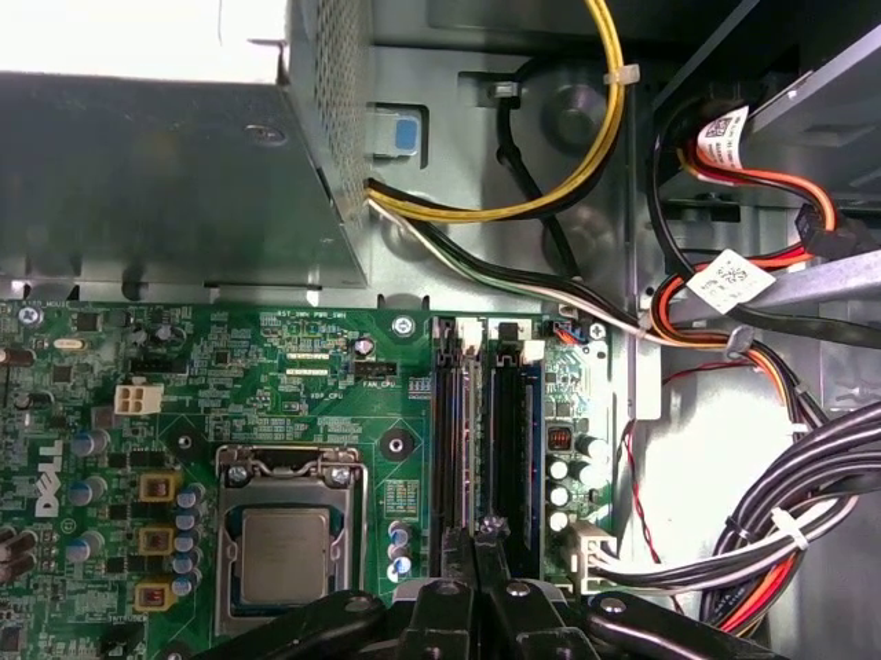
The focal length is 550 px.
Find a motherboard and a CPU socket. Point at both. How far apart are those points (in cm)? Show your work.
Motherboard: pixel (218, 466), depth ≈ 19.2 cm
CPU socket: pixel (292, 546), depth ≈ 18.9 cm
Gap in the image plane ≈ 3.8 cm
Depth gap = 19.2 − 18.9 = 0.3 cm
Total distance = √(gap in the image plane² + depth gap²) = √(3.8² + 0.3²) = 3.8 cm
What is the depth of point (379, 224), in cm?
21.3
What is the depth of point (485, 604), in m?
0.102
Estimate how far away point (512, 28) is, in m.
0.206
